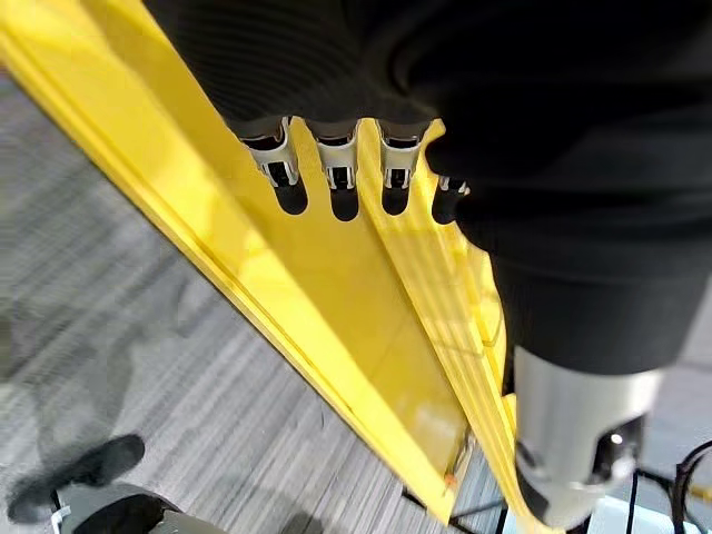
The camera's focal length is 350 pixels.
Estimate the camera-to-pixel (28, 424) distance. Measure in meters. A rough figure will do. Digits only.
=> 0.50
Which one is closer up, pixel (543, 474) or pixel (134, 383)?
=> pixel (543, 474)
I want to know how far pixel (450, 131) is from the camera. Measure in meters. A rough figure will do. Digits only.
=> 0.06
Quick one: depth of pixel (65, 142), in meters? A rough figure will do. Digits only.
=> 0.51
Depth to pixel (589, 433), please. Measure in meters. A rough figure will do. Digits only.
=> 0.07
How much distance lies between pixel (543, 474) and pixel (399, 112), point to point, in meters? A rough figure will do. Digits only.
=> 0.09
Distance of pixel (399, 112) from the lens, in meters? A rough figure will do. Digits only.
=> 0.08
